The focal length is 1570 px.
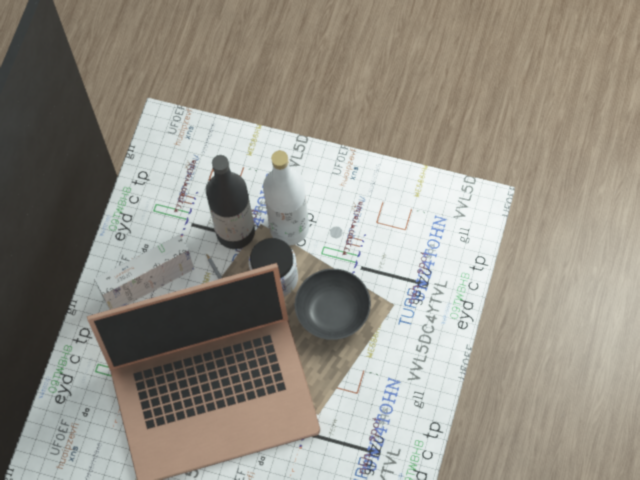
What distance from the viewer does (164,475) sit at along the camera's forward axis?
9.224ft

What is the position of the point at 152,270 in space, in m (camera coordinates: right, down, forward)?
(-0.308, 0.056, 2.886)

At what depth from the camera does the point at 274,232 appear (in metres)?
2.96

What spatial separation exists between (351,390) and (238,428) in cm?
21.8

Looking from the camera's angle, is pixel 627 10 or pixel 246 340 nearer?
pixel 246 340

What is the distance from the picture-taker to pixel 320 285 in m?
2.94

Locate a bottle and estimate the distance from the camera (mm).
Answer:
(229, 206), 2818 mm

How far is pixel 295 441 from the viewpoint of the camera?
111.79 inches

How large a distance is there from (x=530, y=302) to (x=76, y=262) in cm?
103.3

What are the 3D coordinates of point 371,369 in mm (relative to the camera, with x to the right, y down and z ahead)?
(95, 239, 2888)

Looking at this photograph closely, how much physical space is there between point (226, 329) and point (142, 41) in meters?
1.25

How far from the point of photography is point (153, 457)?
2.83 metres

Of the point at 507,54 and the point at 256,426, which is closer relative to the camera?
the point at 256,426

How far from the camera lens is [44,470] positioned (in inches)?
111.67

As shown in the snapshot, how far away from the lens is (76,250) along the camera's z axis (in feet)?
11.21

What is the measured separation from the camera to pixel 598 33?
3865mm

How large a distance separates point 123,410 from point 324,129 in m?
1.15
